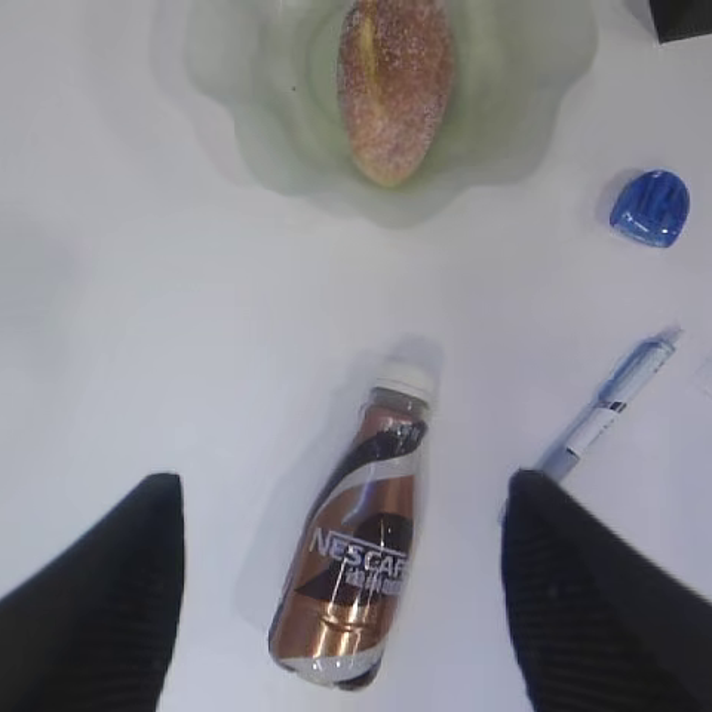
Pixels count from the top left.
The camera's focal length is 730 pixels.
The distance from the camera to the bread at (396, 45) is 376 millimetres.
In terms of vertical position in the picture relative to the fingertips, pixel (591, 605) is further down.
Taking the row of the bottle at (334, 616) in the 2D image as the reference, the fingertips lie above it.
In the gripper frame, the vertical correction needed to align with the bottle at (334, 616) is 179 millimetres down.
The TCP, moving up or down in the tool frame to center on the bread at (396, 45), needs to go 75 millimetres up.
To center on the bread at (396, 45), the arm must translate right.
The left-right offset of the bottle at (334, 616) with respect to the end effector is 2 millimetres left.
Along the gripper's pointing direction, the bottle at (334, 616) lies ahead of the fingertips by 176 millimetres.
